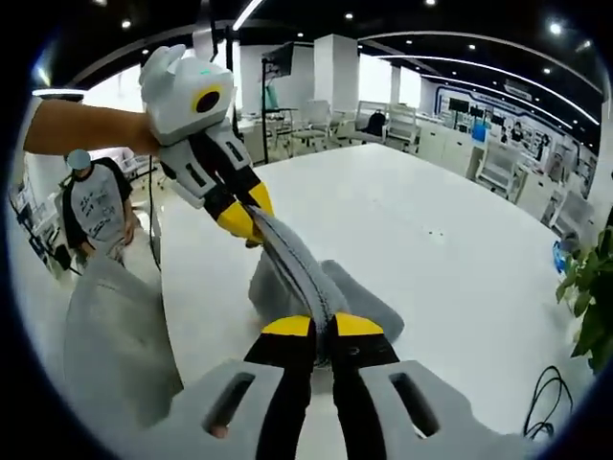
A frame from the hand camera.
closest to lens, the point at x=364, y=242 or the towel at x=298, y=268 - The towel at x=298, y=268
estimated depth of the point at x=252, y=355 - 6.7 centimetres
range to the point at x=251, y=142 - 219.3 centimetres
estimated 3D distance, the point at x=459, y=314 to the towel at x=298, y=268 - 32.8 centimetres
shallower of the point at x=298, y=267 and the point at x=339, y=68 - The point at x=298, y=267
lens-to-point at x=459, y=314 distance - 26.9 centimetres
